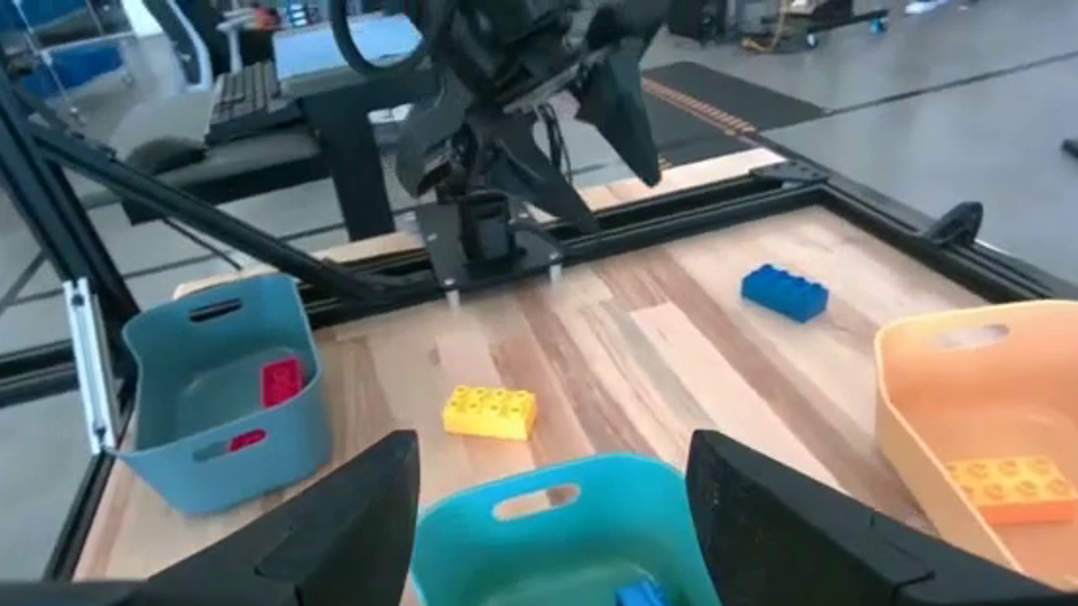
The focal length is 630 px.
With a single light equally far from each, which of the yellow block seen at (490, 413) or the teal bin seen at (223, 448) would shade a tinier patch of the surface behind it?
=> The yellow block
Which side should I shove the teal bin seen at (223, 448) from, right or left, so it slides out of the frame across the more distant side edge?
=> Left
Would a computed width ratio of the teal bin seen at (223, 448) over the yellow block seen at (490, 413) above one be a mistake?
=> No
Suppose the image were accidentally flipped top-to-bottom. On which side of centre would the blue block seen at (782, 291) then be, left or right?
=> Right
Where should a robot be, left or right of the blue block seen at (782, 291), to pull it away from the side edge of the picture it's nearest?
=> Left
